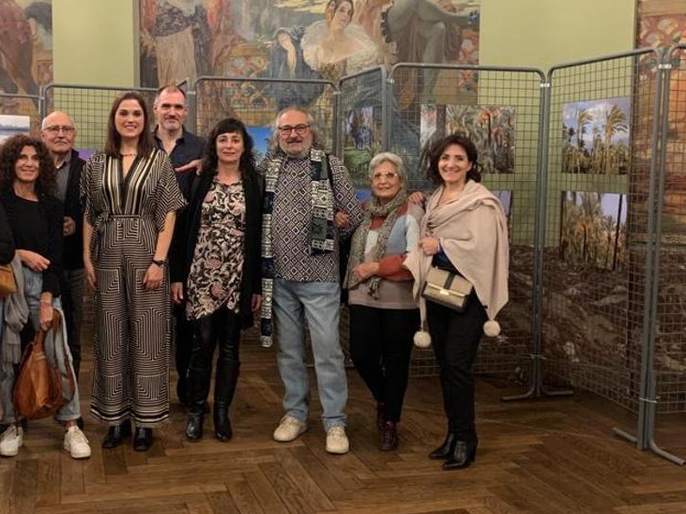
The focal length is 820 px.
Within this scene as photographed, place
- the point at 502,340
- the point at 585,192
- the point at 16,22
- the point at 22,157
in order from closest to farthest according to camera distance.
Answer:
the point at 22,157
the point at 585,192
the point at 502,340
the point at 16,22

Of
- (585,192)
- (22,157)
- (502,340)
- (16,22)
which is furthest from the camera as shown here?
(16,22)

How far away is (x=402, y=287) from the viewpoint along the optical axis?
4.39m

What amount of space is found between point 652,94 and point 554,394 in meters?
2.14

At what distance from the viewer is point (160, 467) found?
4191mm

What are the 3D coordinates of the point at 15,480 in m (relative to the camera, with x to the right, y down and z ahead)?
(-1.61, 1.10, 3.94)

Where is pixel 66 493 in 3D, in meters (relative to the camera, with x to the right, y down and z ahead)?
(-1.31, 1.12, 3.81)

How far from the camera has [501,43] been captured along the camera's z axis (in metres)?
6.49

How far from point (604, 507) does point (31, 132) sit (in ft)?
24.4

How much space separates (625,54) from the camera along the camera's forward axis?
4787 mm

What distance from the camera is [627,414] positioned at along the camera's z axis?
5551 mm

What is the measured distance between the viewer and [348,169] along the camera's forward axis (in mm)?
6554

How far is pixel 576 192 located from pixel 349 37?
9.65ft

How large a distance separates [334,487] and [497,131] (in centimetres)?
290

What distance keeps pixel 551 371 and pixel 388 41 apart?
10.1 ft

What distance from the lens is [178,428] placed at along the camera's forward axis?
15.8 ft

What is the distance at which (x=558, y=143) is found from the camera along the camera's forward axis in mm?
6198

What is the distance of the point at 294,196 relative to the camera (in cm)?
437

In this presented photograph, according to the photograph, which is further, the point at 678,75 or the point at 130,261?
the point at 678,75

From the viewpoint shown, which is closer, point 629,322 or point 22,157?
point 22,157

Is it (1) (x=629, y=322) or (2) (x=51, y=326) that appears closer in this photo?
(2) (x=51, y=326)

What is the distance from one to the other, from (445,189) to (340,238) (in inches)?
25.0

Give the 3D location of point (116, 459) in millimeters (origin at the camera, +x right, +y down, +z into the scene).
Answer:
(-1198, 1073, 4288)
